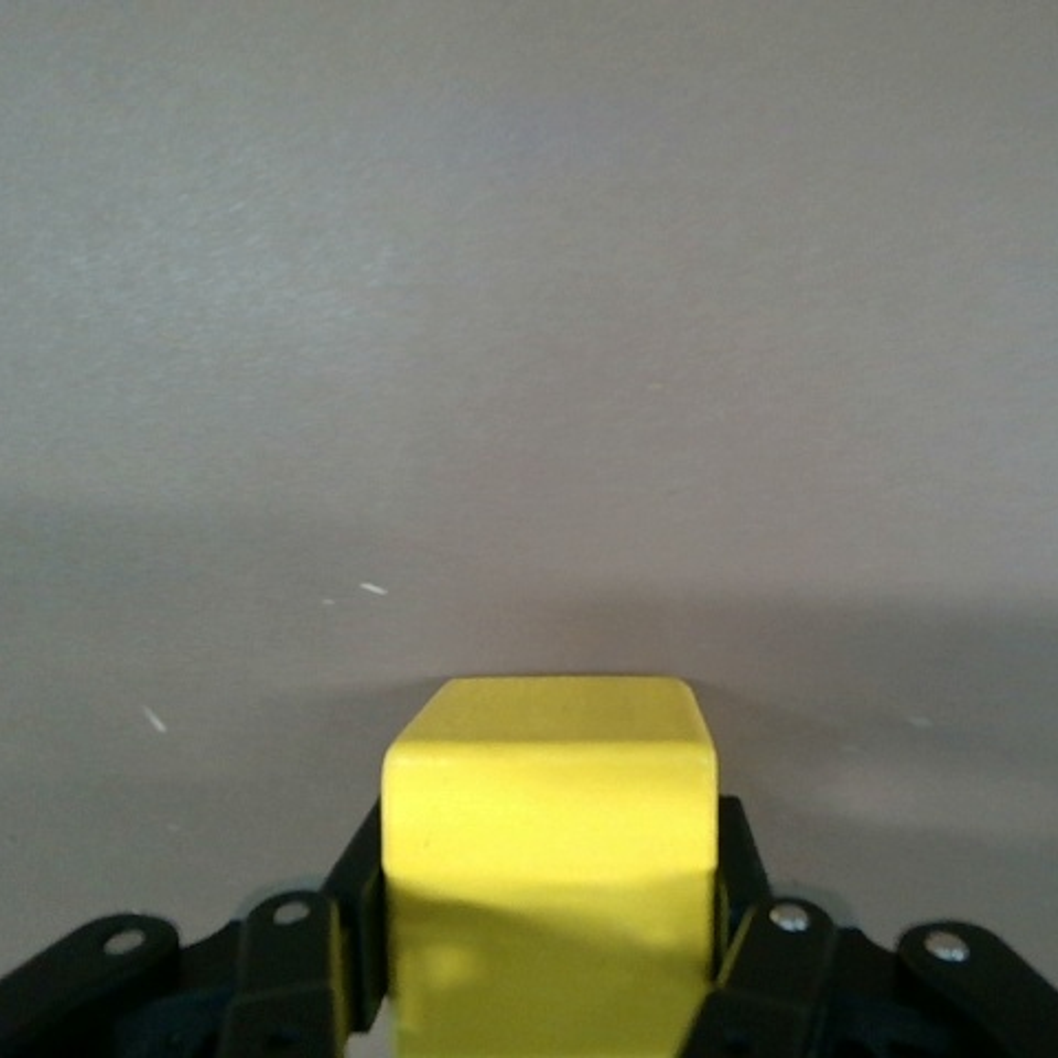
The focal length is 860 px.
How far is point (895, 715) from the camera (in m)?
0.176
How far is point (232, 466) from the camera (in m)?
0.172
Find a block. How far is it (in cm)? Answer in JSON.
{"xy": [545, 799], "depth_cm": 12.3}
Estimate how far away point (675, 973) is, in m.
0.124
